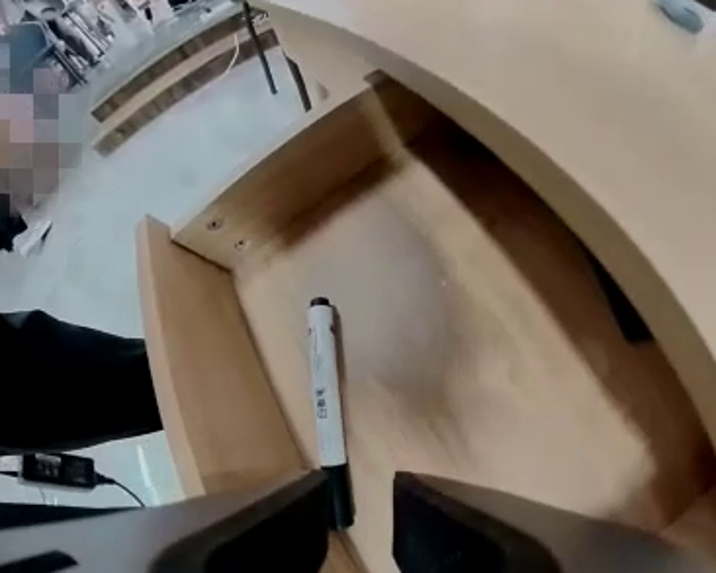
| the white marker at 319,390 to the open wooden drawer at 521,349 straight line (cm) | 12.6 |
| z offset pixel 239,282 from the open wooden drawer at 521,349 (cm) | 8.7 |
| the white marker at 319,390 depth value (cm) | 17.8 |
| estimated depth of pixel 581,331 (cm) | 14.9 |
| distance camera to pixel 165,231 (cm) | 20.2 |
